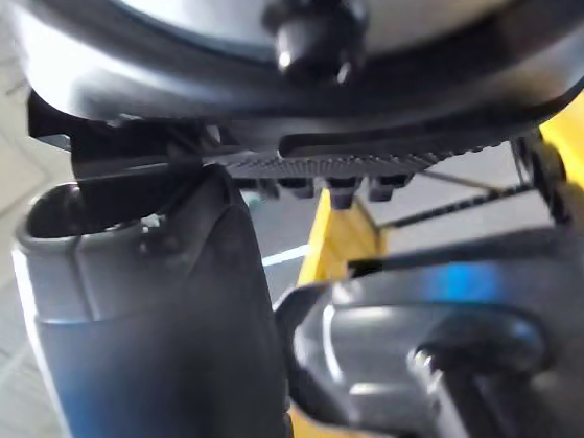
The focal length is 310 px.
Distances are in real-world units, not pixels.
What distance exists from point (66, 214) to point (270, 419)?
70mm

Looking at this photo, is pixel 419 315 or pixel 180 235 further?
pixel 419 315

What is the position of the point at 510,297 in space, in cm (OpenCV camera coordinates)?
(10.2, 3.7, 14.8)

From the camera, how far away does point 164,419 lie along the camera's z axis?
0.197ft

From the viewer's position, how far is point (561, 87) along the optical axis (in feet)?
0.189

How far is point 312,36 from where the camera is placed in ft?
0.164

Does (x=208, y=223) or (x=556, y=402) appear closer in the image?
(x=208, y=223)

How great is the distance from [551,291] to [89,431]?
183mm

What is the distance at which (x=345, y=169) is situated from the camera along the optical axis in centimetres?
8.2

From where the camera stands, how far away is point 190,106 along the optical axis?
0.178ft

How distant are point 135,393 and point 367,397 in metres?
0.097

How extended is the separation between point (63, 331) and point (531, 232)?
0.211 meters

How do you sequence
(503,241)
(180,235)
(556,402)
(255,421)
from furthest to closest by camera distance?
(503,241)
(556,402)
(255,421)
(180,235)

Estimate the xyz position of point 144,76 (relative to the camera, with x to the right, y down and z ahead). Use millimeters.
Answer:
(-24, -23, 51)

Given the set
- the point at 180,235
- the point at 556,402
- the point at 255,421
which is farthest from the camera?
the point at 556,402

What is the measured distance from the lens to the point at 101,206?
61 millimetres

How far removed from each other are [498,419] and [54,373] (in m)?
0.123

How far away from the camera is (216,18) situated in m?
0.050

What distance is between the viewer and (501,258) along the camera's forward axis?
16.0 cm

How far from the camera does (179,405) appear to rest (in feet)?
0.197

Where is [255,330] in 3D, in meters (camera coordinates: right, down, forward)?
(-0.009, 0.027, 0.075)

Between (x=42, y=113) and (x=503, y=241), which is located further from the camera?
(x=503, y=241)

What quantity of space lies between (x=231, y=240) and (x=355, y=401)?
0.322 feet
